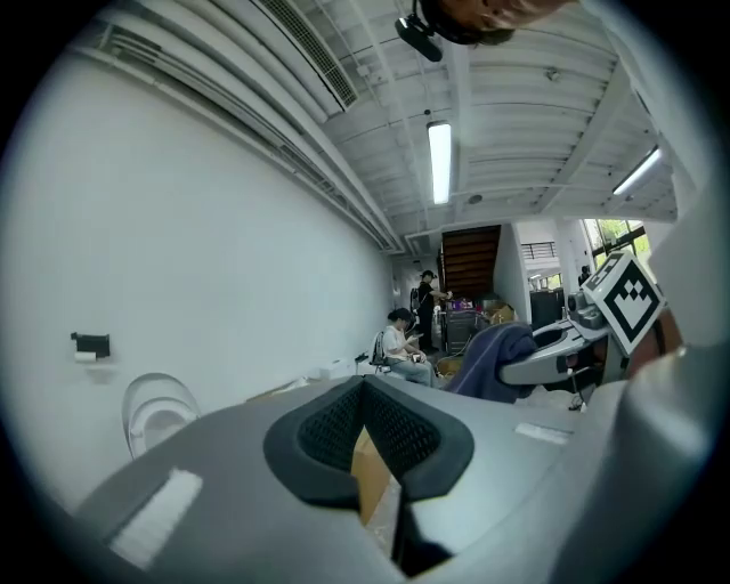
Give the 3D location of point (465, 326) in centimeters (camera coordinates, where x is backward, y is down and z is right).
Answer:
(-271.1, 62.6, 176.5)

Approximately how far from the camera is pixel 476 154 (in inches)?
57.55

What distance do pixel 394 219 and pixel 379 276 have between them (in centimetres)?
114.5

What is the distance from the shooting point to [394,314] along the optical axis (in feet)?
6.88

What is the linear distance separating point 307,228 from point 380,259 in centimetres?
224.7

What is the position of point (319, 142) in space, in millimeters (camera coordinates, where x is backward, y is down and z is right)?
(-1066, -1156, -344)

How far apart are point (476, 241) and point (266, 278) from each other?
388.3 centimetres

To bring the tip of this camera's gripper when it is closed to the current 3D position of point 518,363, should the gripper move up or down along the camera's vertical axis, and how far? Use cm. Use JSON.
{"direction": "down", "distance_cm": 1.9}

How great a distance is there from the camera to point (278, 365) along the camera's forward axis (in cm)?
113.4

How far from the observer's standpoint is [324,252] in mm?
1830

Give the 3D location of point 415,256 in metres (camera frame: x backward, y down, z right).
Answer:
(-4.550, -0.955, 1.404)

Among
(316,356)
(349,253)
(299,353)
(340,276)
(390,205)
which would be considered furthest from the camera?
(390,205)

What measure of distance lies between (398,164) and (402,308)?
1.75 meters

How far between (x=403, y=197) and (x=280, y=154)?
180.6 cm

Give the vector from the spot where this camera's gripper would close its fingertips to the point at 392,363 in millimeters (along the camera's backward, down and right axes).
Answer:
(-1821, 804, 329)

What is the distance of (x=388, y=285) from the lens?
3961 millimetres

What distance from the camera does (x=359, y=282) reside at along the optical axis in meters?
2.57

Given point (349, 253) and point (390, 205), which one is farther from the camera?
point (390, 205)

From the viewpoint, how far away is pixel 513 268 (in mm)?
2679

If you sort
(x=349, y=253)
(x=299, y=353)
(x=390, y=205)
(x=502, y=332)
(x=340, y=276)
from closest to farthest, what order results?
(x=502, y=332) < (x=299, y=353) < (x=340, y=276) < (x=349, y=253) < (x=390, y=205)

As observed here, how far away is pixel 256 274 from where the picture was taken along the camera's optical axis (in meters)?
1.06

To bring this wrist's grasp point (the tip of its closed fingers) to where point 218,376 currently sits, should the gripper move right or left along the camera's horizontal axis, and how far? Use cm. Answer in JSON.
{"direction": "left", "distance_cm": 82.6}

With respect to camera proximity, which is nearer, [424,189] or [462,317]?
[424,189]

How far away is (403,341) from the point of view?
2.00 meters

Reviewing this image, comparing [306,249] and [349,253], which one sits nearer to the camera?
[306,249]

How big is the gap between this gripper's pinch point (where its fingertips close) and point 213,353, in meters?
1.09

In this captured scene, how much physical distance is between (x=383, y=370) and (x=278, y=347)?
4.154ft
